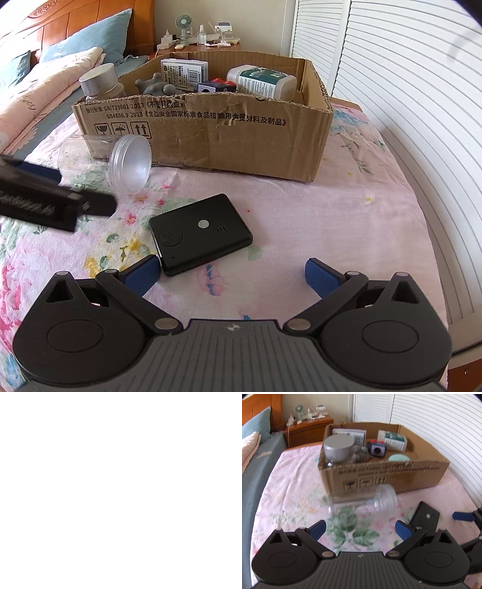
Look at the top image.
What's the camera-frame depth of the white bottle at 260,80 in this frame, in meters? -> 0.258 m.
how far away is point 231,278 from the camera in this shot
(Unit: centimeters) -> 14.7 cm.
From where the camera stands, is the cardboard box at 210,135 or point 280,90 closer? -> The cardboard box at 210,135.
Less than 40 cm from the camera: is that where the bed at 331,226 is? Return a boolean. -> True
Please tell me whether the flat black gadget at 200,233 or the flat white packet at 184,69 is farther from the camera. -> The flat white packet.
